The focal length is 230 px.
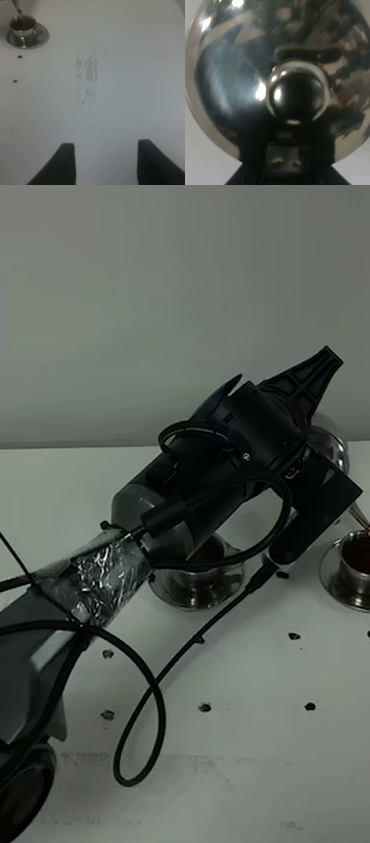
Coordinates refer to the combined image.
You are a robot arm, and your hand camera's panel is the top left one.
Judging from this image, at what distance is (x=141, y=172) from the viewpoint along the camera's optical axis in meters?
0.110

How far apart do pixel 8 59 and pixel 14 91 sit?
0.093m

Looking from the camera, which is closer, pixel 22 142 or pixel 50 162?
pixel 50 162

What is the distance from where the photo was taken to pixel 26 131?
0.389 m

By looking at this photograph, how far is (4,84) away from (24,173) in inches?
7.37

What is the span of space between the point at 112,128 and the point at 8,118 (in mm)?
180

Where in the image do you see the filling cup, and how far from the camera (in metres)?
[22,25], 0.530 metres

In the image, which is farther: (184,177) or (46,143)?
(46,143)

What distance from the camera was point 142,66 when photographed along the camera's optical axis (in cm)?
50.5

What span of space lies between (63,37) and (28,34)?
82 millimetres

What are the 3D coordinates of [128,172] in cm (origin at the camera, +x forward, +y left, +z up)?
(35.2, -5.5, -12.1)

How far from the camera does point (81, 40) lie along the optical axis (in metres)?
0.552

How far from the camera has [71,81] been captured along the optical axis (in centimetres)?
46.7

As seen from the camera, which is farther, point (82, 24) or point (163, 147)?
point (82, 24)

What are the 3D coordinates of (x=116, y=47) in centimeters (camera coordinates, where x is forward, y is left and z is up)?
(54.0, -5.7, 10.3)

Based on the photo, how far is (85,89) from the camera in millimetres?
454

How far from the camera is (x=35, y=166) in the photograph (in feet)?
1.155

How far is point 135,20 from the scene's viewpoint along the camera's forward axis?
2.031 ft
